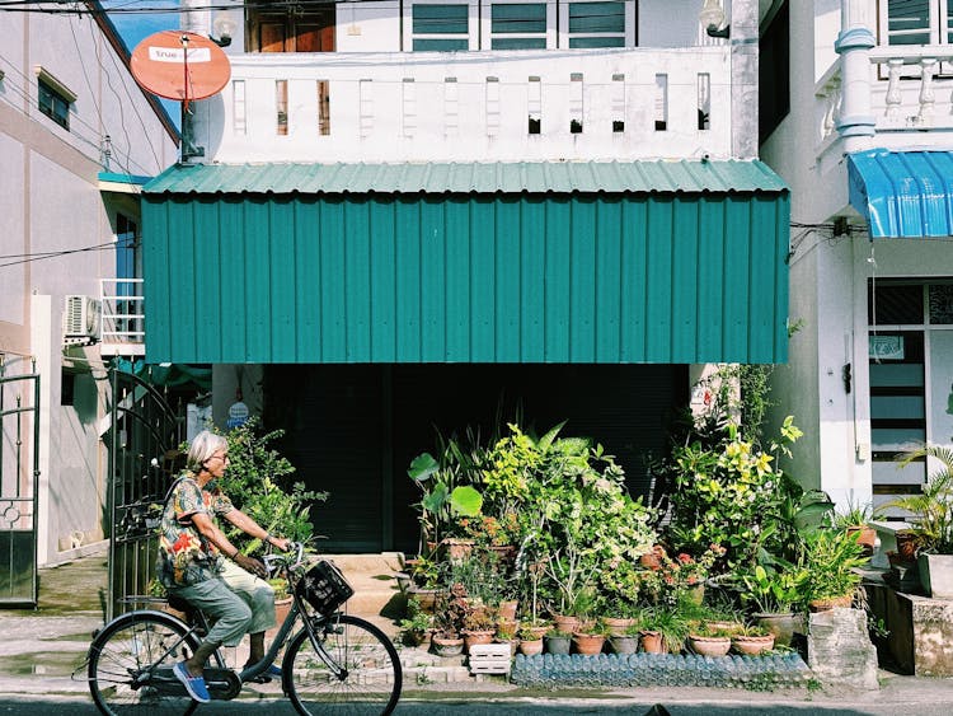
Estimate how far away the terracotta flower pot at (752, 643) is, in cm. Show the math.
Opposite edges: (731, 646), (774, 644)
Actual span ~ 34.0 cm
Span in the image = sqrt((774 - 731)**2 + (646 - 644)**2) = 43 px
Focal length ~ 1000 px
Depth = focal length * actual span / span in the image = 1000 * 34.0 / 43 = 790.7 cm
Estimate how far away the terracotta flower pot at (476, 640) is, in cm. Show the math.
Opposite edges: (463, 638), (493, 638)
Actual span ~ 23.6 cm
Span in the image = 493 - 463 = 30 px
Depth = focal length * actual span / span in the image = 1000 * 23.6 / 30 = 786.7 cm
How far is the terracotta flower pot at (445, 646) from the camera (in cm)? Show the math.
Opposite edges: (431, 645), (463, 648)
Actual span ~ 25.5 cm
Span in the image = sqrt((463 - 431)**2 + (648 - 645)**2) = 32 px
Depth = focal length * actual span / span in the image = 1000 * 25.5 / 32 = 796.9 cm
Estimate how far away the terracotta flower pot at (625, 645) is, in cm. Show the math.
Opposite edges: (609, 642), (638, 641)
Actual span ~ 24.2 cm
Span in the image = sqrt((638 - 609)**2 + (642 - 641)**2) = 29 px
Depth = focal length * actual span / span in the image = 1000 * 24.2 / 29 = 834.5 cm
